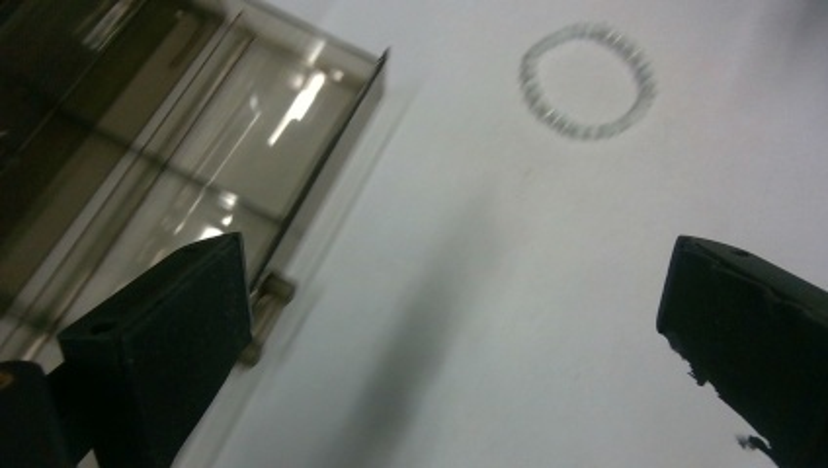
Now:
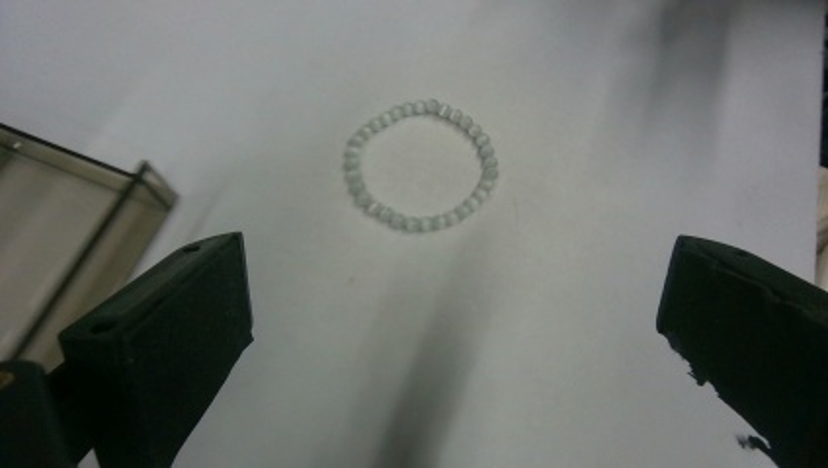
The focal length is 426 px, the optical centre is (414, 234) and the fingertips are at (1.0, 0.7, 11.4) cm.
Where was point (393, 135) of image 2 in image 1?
[563, 52]
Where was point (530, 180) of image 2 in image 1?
[681, 103]
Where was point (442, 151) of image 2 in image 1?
[605, 70]
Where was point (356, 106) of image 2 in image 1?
[534, 22]
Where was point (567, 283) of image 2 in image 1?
[708, 196]
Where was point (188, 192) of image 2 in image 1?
[393, 84]
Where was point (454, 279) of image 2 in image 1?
[610, 185]
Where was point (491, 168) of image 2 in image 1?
[648, 89]
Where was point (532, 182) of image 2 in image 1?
[682, 105]
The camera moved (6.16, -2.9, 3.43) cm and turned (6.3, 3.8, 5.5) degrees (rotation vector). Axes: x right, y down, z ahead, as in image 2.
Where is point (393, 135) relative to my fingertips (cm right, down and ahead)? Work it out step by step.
Same point in image 1: (563, 52)
Lens distortion: small
With the camera's turn undone = (563, 52) rotated by (-6.3, -3.8, -5.5) degrees = (512, 97)
Parallax in x = 512 - 393 = 119 px
Pixels from centre = 512 - 414 = 98 px
Depth = (focal length * move right - pixels from centre * move ahead) / parallax = (426 * 6.16 - 98 * 3.43) / 119 = (2624.16 - 336.14) / 119 = 2288.02 / 119 = 19.2 cm
Right of the camera = (x - centre x) * depth / focal length = (393 - 414) * 19.2 / 426 = -0.9 cm
Down from the camera = (y - centre y) * depth / focal length = (135 - 234) * 19.2 / 426 = -4.5 cm
From the fingertips = (right, down, depth) - fingertips = (-0.9, -4.5, 19.2) - (1.0, 0.7, 11.4) = (-1.9, -5.2, 7.8) cm
Between the fingers? no
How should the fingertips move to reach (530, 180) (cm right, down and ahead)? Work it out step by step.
Same point in image 1: (681, 103)
Lens distortion: small
With the camera's turn undone = (681, 103) rotated by (-6.3, -3.8, -5.5) degrees = (626, 135)
Parallax in x = 626 - 530 = 96 px
Pixels from centre = 626 - 414 = 212 px
Depth = (focal length * move right - pixels from centre * move ahead) / parallax = (426 * 6.16 - 212 * 3.43) / 96 = (2624.16 - 727.16) / 96 = 1897 / 96 = 19.8 cm
Right of the camera = (x - centre x) * depth / focal length = (530 - 414) * 19.8 / 426 = 5.4 cm
Down from the camera = (y - centre y) * depth / focal length = (180 - 234) * 19.8 / 426 = -2.5 cm
From the fingertips = (right, down, depth) - fingertips = (5.4, -2.5, 19.8) - (1.0, 0.7, 11.4) = (4.4, -3.2, 8.4) cm
Between the fingers? no
